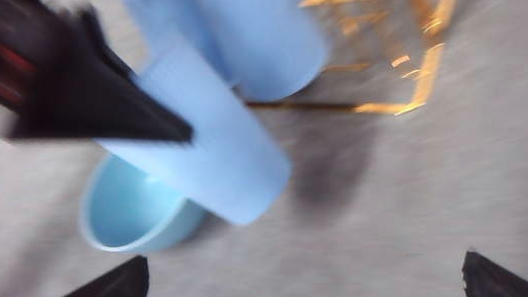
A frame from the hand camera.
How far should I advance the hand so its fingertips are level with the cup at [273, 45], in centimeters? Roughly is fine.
About 24 cm along the axis.

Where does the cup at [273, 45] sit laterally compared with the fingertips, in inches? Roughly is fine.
Around 1 in left.

